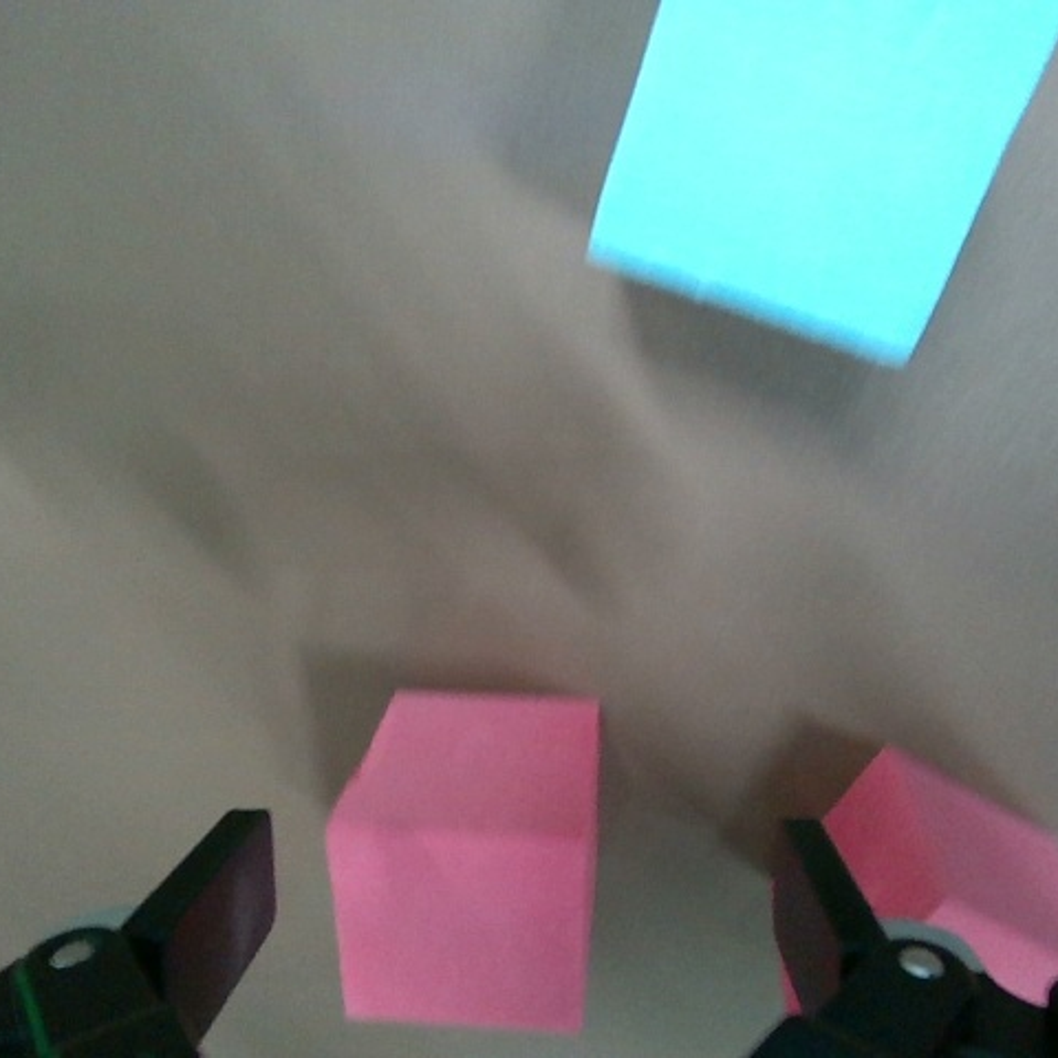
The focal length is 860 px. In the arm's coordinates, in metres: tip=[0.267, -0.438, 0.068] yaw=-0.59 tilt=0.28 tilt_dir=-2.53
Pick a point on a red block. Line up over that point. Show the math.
Red block: at (463, 827)
Spot straight below the gripper: (569, 668)
Error right in the image ≈ -0.017 m
Error up in the image ≈ -0.007 m
Image right, in the arm's axes = (cos(yaw), sin(yaw)) = (cos(-0.59), sin(-0.59)) = (0.831, -0.556)
Image up, in the arm's axes = (-sin(yaw), cos(yaw)) = (0.556, 0.831)
Move = error right × image right + error up × image up = -0.017 × (0.831, -0.556) + (-0.007) × (0.556, 0.831) = (-0.018, 0.004) m
New position = tip + move = (0.267, -0.438) + (-0.018, 0.004) = (0.249, -0.434) m
Length of the move = √((-0.018)² + 0.004²) = 0.018 m
Lined up before moving (within 0.02 m)? 0.018 < 0.02, so yes
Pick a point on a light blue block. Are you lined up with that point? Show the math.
Light blue block: at (810, 148)
Spot straight below the gripper: (569, 668)
Error right in the image ≈ 0.047 m
Error up in the image ≈ 0.125 m
Image right, in the arm's axes = (cos(yaw), sin(yaw)) = (cos(-0.59), sin(-0.59)) = (0.831, -0.556)
Image up, in the arm's axes = (-sin(yaw), cos(yaw)) = (0.556, 0.831)
Move = error right × image right + error up × image up = 0.047 × (0.831, -0.556) + 0.125 × (0.556, 0.831) = (0.109, 0.078) m
New position = tip + move = (0.267, -0.438) + (0.109, 0.078) = (0.376, -0.360) m
Length of the move = √(0.109² + 0.078²) = 0.134 m
Lined up (within 0.02 m)? 0.134 ≥ 0.02, so no
